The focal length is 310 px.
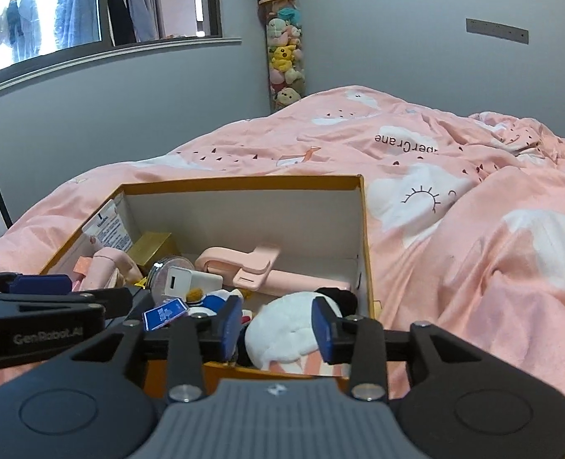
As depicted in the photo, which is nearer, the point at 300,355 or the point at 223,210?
the point at 300,355

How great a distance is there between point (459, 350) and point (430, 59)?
6.977ft

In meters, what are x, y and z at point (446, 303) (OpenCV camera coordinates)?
(0.126, 0.057, 0.210)

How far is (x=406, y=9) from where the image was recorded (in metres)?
1.53

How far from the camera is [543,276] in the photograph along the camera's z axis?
0.579 ft

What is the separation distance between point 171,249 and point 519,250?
0.36 m

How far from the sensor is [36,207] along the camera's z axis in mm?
393

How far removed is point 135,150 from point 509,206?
1.63 m

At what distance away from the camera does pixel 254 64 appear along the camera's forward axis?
204.1 centimetres

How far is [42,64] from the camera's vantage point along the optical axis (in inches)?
37.70

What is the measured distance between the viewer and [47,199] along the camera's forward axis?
40.3cm

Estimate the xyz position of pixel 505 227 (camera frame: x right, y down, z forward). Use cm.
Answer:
(18.9, -0.2, 21.4)

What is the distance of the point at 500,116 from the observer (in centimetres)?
94.8

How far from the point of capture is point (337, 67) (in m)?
2.01

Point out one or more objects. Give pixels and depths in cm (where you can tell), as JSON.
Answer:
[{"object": "pink cloud-print duvet", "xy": [491, 216]}, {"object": "white-and-black plush toy", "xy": [291, 328], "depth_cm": 22.4}, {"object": "window", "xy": [30, 12]}]

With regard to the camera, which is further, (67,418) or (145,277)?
(145,277)

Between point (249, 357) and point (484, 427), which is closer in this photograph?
point (484, 427)

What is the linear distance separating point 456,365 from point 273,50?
236.1cm
